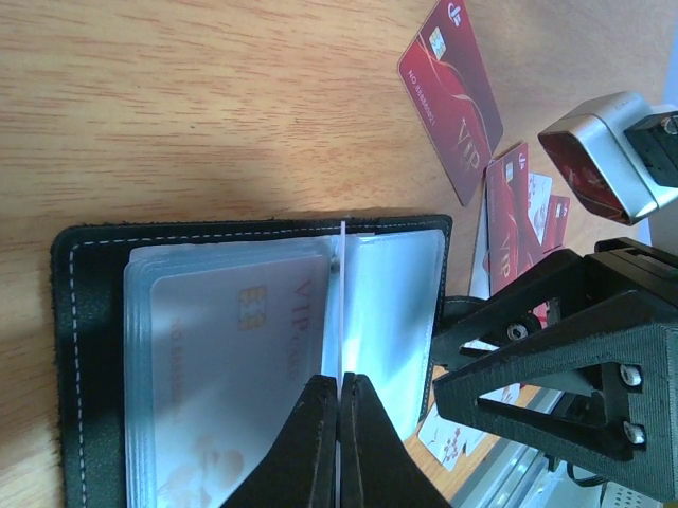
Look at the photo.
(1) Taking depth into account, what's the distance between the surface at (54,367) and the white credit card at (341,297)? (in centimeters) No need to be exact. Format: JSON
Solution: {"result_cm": 8}
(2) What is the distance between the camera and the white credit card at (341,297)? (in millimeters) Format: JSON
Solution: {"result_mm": 138}
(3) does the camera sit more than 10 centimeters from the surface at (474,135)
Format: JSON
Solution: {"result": true}
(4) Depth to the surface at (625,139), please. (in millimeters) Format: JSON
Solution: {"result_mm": 134}
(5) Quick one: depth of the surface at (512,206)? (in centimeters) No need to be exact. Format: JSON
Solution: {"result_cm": 25}
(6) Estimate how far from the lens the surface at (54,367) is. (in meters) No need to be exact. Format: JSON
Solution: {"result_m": 0.09}
